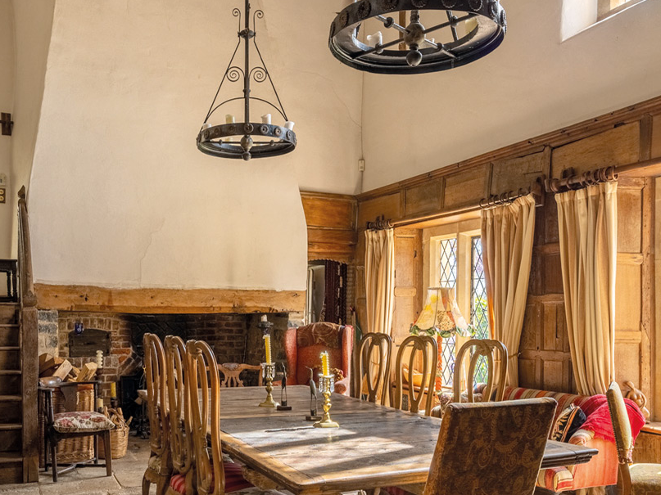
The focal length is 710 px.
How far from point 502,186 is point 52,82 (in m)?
4.03

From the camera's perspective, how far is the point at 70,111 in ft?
20.9

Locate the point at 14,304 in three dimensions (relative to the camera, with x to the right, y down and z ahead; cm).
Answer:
(-253, 46, 542)

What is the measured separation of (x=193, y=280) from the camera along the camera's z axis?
6.75m

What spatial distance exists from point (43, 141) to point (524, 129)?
4.11 metres

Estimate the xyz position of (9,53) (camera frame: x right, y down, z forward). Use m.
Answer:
(-3.50, -2.09, 7.56)

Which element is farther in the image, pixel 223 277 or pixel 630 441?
pixel 223 277

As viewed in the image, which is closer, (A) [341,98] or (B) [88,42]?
(B) [88,42]

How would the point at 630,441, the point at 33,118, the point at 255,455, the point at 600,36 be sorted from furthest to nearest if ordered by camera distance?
the point at 33,118, the point at 600,36, the point at 630,441, the point at 255,455

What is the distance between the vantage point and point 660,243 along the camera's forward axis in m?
5.03

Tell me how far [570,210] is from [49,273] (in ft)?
14.2

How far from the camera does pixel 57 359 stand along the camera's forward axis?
5.91 meters

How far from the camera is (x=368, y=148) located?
7.84 meters

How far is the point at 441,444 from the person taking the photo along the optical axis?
2102mm

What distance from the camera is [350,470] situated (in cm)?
240

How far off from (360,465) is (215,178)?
483 centimetres

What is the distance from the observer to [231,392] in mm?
4374

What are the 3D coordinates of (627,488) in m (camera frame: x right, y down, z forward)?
(1.41, 1.17, 3.48)

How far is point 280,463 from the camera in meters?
2.48

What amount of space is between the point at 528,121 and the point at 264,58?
2996 millimetres

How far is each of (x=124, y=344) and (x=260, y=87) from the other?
122 inches

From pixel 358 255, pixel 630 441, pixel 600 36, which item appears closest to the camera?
pixel 630 441

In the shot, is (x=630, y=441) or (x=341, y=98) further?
(x=341, y=98)
